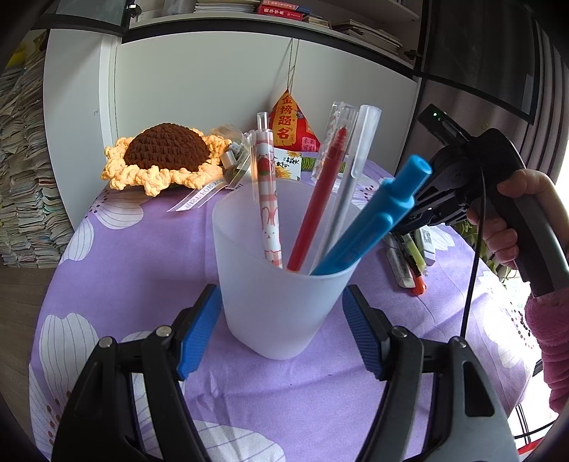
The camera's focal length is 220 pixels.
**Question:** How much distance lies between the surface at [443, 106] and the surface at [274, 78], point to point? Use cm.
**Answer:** about 67 centimeters

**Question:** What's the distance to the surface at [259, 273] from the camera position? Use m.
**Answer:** about 0.08 meters

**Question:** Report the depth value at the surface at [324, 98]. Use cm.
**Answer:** about 58 centimeters

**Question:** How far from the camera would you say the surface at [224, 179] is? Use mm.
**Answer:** about 282 millimeters

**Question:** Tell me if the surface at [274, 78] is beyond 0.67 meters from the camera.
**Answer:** no

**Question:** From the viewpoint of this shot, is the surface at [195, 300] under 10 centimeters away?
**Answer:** no

